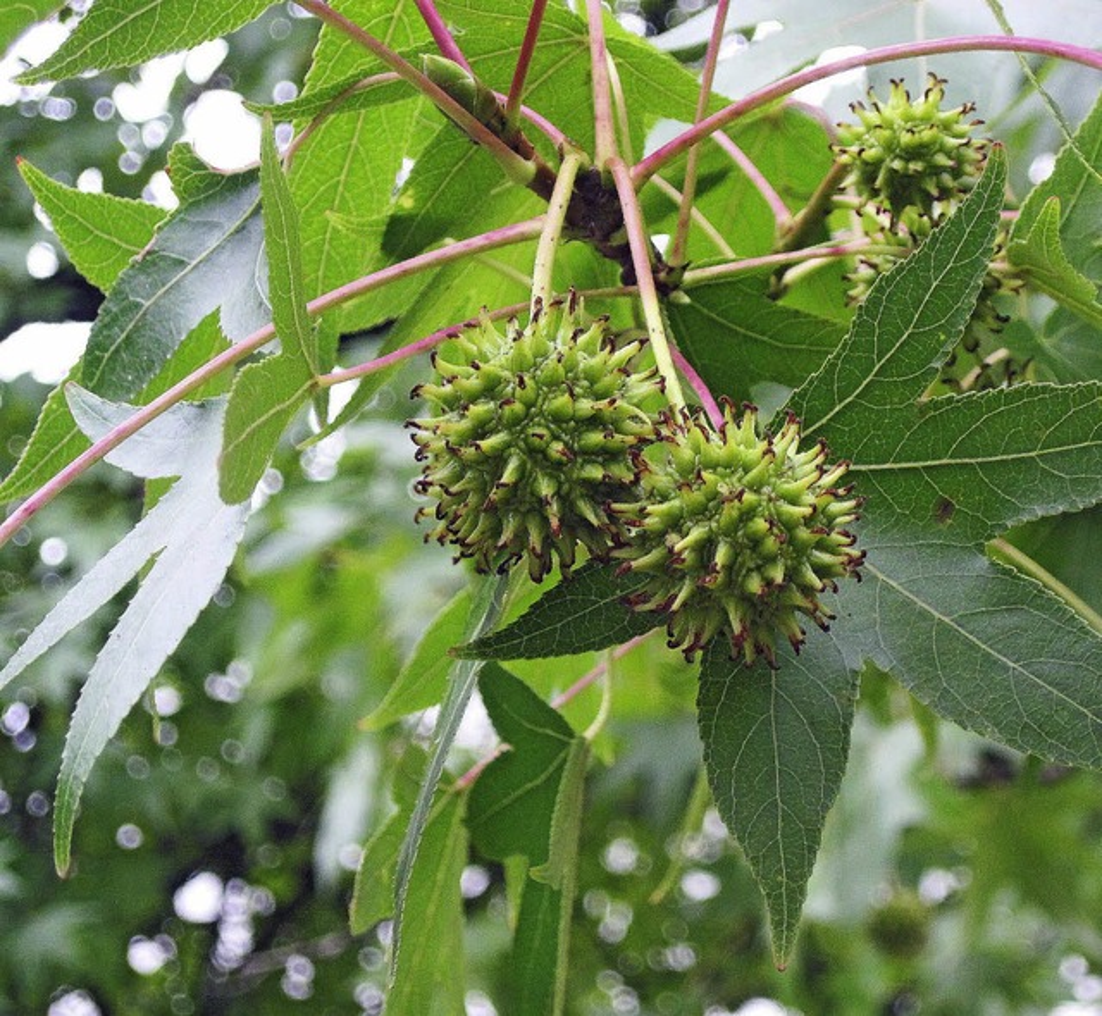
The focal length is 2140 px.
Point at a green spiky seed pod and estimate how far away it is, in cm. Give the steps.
Position in the image: (531, 441)
Opposite edges: (482, 569), (579, 310)
Apparent size = √((579 − 482)² + (569 − 310)²) = 277 px
Actual size ≈ 3.6 cm
Depth = focal length × actual size / apparent size = 2140 × 3.6 / 277 = 27.8 cm
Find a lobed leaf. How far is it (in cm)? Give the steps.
Position in the image: (777, 763)
Opposite edges: (780, 650), (780, 963)
Apparent size = 963 − 650 = 313 px
Actual size ≈ 4.1 cm
Depth = focal length × actual size / apparent size = 2140 × 4.1 / 313 = 28.0 cm
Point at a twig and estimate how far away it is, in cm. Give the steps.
Position in the image: (646, 279)
Opposite edges: (617, 155), (675, 408)
Apparent size = √((675 − 617)² + (408 − 155)²) = 260 px
Actual size ≈ 3.6 cm
Depth = focal length × actual size / apparent size = 2140 × 3.6 / 260 = 29.6 cm
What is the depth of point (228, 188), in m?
0.34
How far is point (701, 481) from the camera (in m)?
0.27
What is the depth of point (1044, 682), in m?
0.28
